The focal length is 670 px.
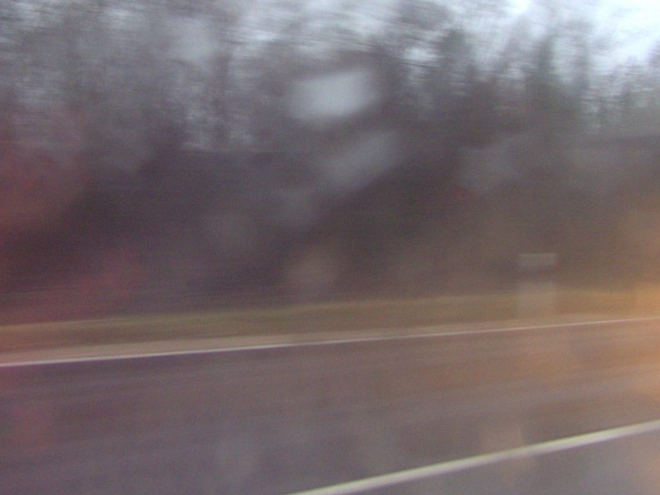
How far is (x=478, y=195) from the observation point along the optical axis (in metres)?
21.2

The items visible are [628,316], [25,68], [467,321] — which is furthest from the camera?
[25,68]

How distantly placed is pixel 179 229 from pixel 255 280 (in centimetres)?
239

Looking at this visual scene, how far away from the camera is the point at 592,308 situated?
1333cm

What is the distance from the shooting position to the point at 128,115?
1469 cm

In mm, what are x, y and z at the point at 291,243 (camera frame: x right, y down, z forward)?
(-1043, -113, 17784)

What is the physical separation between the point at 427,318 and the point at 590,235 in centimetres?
1277

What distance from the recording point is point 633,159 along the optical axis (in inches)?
900

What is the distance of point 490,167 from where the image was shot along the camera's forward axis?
21940mm

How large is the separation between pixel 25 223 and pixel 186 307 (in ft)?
11.7

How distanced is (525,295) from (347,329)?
5.26m

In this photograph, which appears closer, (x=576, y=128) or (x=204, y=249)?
(x=204, y=249)

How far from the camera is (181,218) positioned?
54.1 feet

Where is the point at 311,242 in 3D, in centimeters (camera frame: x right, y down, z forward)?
(-56, -14, 1867)

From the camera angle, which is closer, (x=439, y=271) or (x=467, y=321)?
(x=467, y=321)

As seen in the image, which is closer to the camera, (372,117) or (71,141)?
(71,141)

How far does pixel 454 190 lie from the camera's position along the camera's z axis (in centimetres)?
2140

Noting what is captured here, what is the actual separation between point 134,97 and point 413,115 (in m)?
8.54

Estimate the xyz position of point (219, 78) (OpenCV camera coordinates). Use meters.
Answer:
(-2.68, -3.91, 15.94)

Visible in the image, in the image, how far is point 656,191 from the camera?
23.0m

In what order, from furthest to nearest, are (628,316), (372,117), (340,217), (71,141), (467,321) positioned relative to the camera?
(340,217)
(372,117)
(71,141)
(628,316)
(467,321)

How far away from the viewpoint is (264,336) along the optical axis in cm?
910

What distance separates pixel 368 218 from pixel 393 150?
7.28 feet
